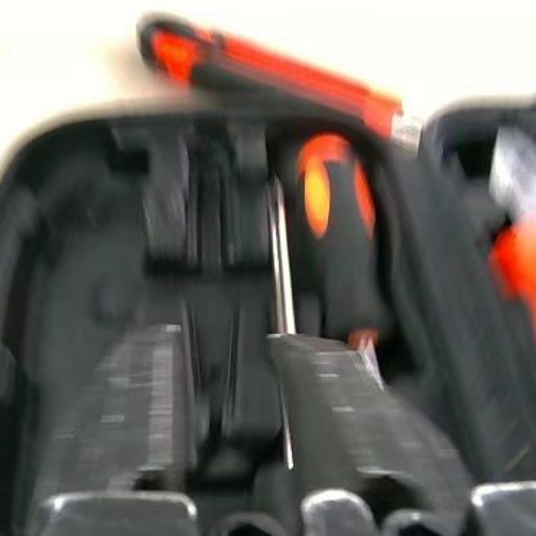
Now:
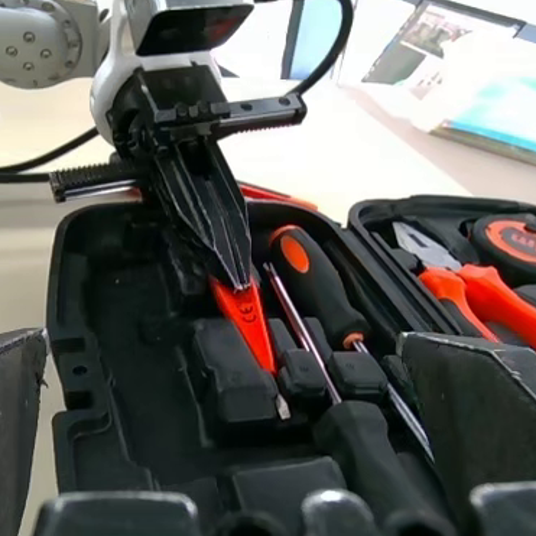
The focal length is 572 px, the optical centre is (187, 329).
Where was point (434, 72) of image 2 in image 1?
out of view
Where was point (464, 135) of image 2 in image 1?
out of view
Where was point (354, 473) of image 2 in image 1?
out of view
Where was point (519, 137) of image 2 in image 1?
out of view
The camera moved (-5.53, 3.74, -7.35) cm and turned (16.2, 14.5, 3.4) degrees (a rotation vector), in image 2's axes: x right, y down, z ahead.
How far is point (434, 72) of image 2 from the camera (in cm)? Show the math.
Match in image 1: out of view, so can't triangulate
Depth ≈ 63.2 cm
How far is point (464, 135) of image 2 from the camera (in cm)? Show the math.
Match in image 1: out of view, so can't triangulate
Depth ≈ 49.3 cm
